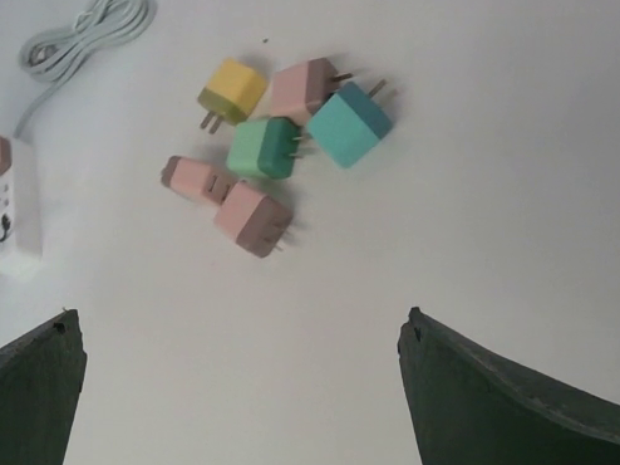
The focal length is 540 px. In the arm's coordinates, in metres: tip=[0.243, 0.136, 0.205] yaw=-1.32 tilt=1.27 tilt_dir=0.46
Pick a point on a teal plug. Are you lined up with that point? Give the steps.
Teal plug: at (348, 126)
Going straight down, the gripper lands at: (442, 378)
Error right in the image ≈ -0.038 m
Error up in the image ≈ 0.167 m
Image right, in the arm's axes = (cos(yaw), sin(yaw)) = (cos(-1.32), sin(-1.32)) = (0.248, -0.969)
Image up, in the arm's axes = (-sin(yaw), cos(yaw)) = (0.969, 0.248)
Move = error right × image right + error up × image up = -0.038 × (0.248, -0.969) + 0.167 × (0.969, 0.248) = (0.152, 0.078) m
Goal = tip + move = (0.243, 0.136) + (0.152, 0.078) = (0.395, 0.214) m
Length of the move = √(0.152² + 0.078²) = 0.171 m
Lined up (within 0.02 m)? 0.171 ≥ 0.02, so no
